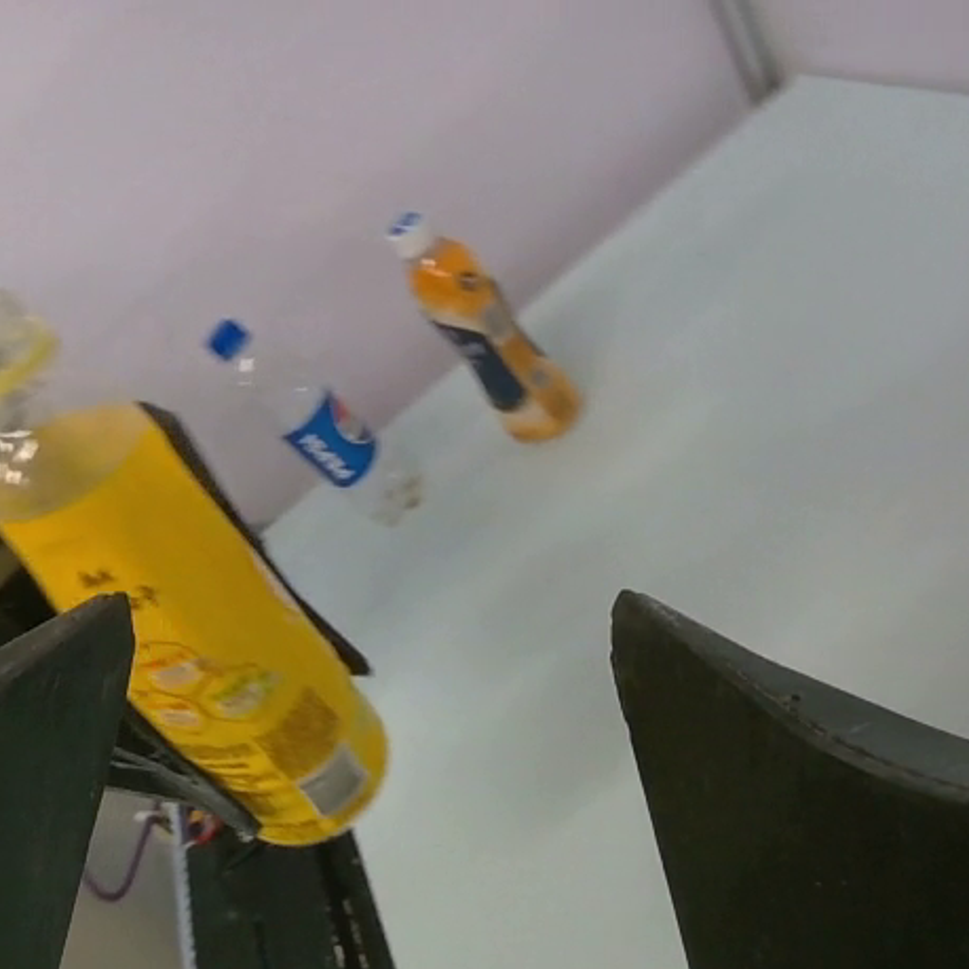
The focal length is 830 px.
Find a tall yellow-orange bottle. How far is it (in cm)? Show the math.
Location: (533, 395)
Edges: (454, 345), (508, 305)
Size in the image = √((508 − 454)² + (345 − 305)²) = 67 px
Actual size ≈ 5.0 cm
Distance from the camera = focal length × actual size / size in the image = 830 × 5.0 / 67 = 61.9 cm
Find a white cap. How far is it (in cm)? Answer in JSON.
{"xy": [412, 237], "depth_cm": 58.3}
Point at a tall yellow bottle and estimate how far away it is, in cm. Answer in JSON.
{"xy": [93, 497], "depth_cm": 20.5}
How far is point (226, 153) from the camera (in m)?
0.75
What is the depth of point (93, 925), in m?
0.68
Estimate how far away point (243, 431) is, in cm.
89.1
